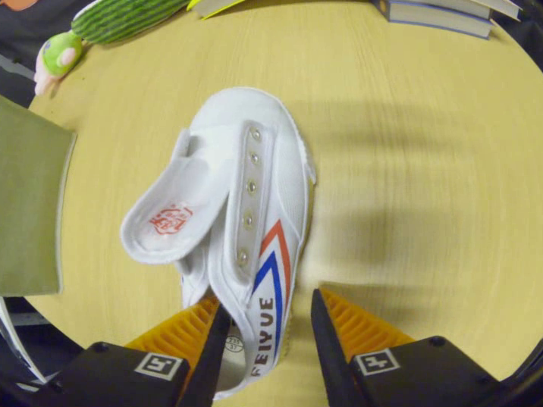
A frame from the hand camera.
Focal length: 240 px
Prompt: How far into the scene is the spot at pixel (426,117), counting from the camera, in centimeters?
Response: roughly 16.7 cm

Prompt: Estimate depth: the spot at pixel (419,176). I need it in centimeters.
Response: roughly 16.3 cm

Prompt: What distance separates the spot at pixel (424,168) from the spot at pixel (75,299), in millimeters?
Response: roughly 428 mm

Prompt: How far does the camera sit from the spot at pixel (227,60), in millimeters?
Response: roughly 224 mm

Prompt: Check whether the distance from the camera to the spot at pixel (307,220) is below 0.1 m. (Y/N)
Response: N

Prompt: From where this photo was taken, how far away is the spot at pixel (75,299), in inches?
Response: roughly 8.7 in

